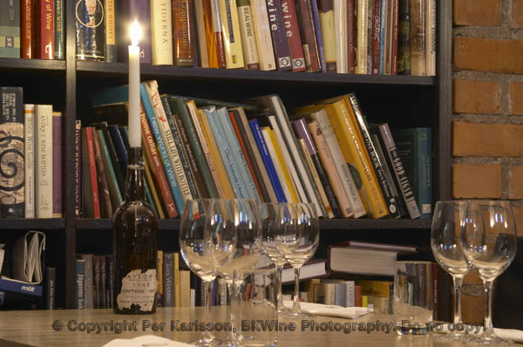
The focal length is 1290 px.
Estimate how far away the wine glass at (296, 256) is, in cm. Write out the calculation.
Endpoints: (298, 202), (298, 317)
True span: about 19.3 cm
Span in pixels = 317 - 202 = 115 px
Depth = focal length * true span / span in pixels = 1290 * 19.3 / 115 = 216.5 cm
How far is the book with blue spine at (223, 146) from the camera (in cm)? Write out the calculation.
Endpoints: (209, 106), (243, 198)
True span: about 21.4 cm
Span in pixels = sqrt((243 - 209)^2 + (198 - 106)^2) = 98 px
Depth = focal length * true span / span in pixels = 1290 * 21.4 / 98 = 281.7 cm
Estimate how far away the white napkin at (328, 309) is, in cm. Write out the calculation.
Endpoints: (283, 305), (370, 313)
True span: about 15.3 cm
Span in pixels = sqrt((370 - 283)^2 + (313 - 305)^2) = 87 px
Depth = focal length * true span / span in pixels = 1290 * 15.3 / 87 = 226.9 cm
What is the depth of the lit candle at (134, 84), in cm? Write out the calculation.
Endpoints: (135, 20), (134, 147)
True span: about 22.4 cm
Span in pixels = sqrt((135 - 134)^2 + (147 - 20)^2) = 127 px
Depth = focal length * true span / span in pixels = 1290 * 22.4 / 127 = 227.5 cm
